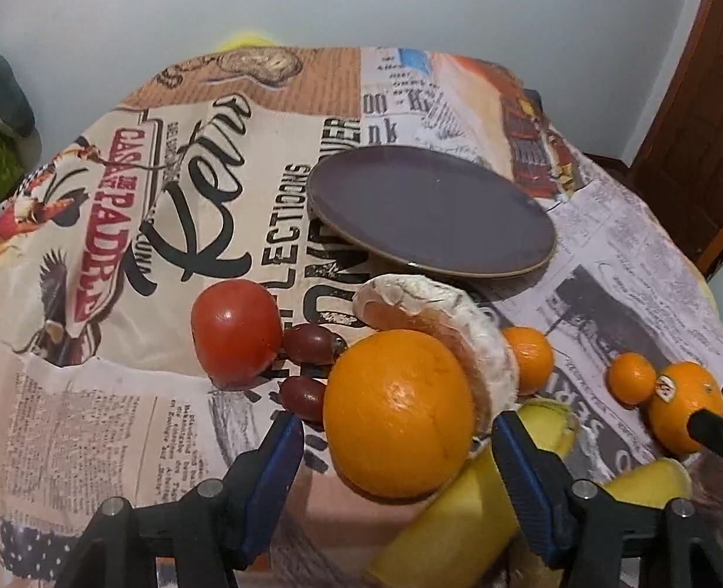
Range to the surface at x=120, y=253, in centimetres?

It's about 22.6 cm away.

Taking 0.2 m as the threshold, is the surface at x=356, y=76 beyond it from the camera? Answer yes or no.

Yes

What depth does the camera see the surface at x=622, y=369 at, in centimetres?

17.1 cm from the camera.

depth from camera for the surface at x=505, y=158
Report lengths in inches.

It's about 14.0 in away.

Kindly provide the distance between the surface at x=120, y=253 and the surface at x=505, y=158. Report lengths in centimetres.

roughly 38.0 cm

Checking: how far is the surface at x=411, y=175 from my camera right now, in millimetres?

It's 306 mm away.

